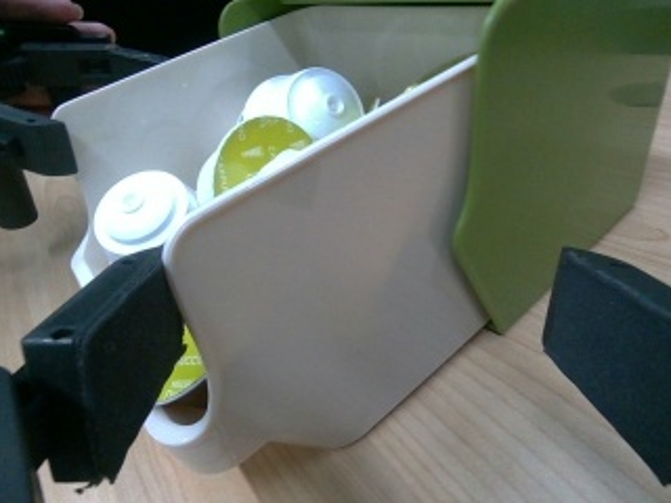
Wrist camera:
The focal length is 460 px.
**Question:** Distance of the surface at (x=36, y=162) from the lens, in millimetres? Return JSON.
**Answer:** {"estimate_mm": 183}

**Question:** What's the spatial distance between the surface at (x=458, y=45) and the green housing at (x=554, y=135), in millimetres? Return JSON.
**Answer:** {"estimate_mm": 53}

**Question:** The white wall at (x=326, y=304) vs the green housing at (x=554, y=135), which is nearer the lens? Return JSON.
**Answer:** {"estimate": "white wall"}

